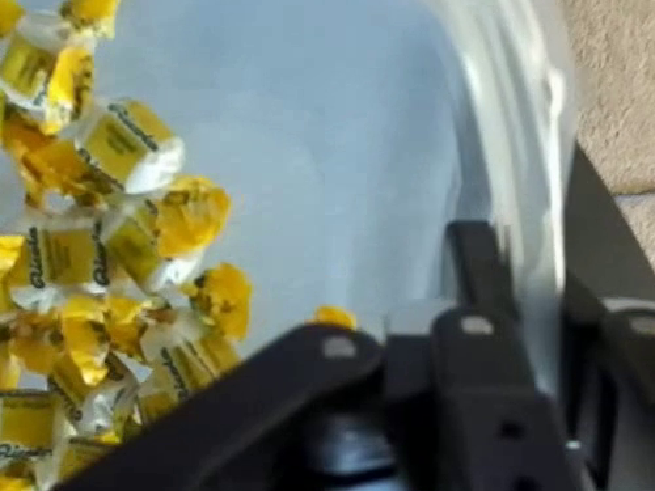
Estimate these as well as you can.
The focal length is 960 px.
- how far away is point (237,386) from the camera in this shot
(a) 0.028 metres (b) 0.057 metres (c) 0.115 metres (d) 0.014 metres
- c
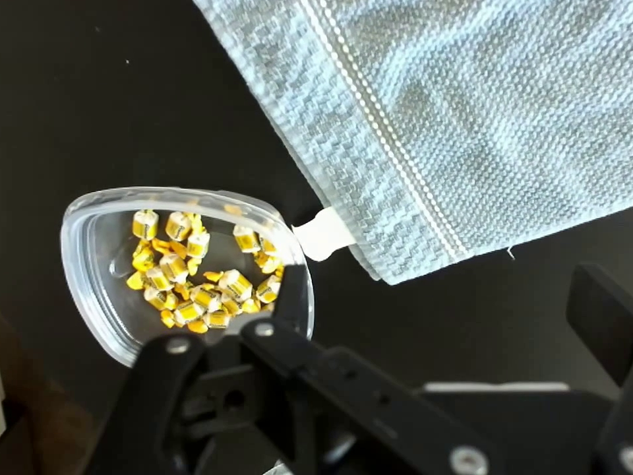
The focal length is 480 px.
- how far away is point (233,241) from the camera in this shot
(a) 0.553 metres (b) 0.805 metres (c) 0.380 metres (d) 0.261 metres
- c
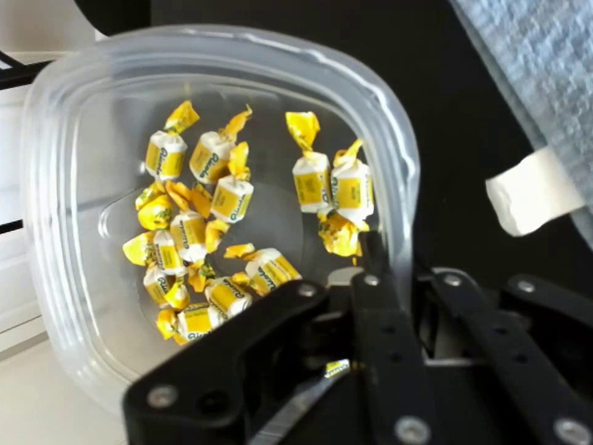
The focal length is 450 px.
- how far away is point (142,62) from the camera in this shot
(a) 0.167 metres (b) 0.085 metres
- a
